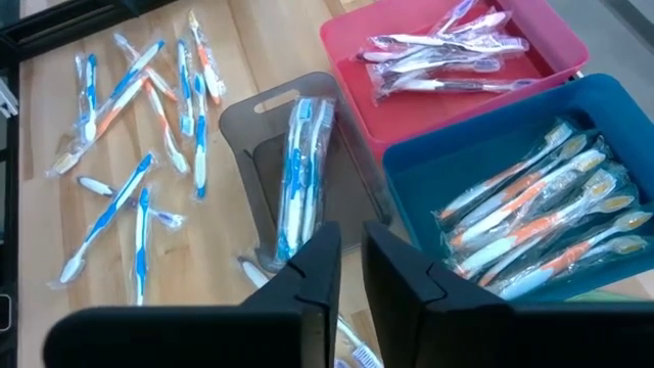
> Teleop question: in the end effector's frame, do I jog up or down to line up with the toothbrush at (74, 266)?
down
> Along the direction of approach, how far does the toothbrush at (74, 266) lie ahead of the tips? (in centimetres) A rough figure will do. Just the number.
24
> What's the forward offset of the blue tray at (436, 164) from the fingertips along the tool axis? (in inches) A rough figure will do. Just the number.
11
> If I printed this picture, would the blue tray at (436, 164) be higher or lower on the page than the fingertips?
higher
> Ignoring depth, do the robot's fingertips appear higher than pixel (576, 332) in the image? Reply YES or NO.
YES
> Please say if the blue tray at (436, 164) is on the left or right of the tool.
right
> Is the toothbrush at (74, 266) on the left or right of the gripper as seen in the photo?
left
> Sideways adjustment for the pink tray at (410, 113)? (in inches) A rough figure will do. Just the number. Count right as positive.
4
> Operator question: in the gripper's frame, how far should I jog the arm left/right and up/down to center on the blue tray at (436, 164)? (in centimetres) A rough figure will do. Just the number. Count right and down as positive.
12, 6
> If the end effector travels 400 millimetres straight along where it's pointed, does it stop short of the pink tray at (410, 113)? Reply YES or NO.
NO
